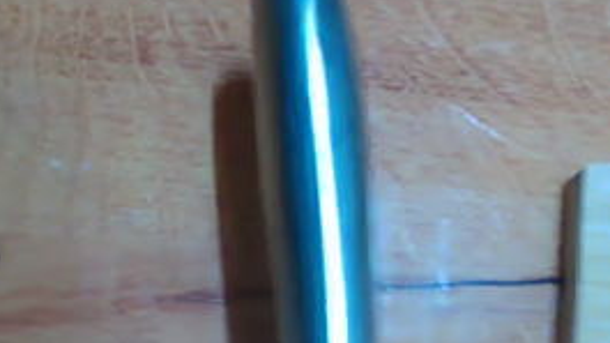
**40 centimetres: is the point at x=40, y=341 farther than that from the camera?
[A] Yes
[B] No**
B

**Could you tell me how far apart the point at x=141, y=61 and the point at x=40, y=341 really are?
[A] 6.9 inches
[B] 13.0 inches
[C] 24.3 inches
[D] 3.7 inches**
D

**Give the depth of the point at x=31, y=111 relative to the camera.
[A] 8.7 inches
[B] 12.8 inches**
B

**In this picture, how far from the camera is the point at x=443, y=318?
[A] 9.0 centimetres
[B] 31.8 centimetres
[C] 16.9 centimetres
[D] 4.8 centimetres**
B

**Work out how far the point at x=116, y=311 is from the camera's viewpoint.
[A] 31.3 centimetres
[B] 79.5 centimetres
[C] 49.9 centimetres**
A

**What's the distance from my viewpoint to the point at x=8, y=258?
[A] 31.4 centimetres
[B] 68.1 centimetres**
A

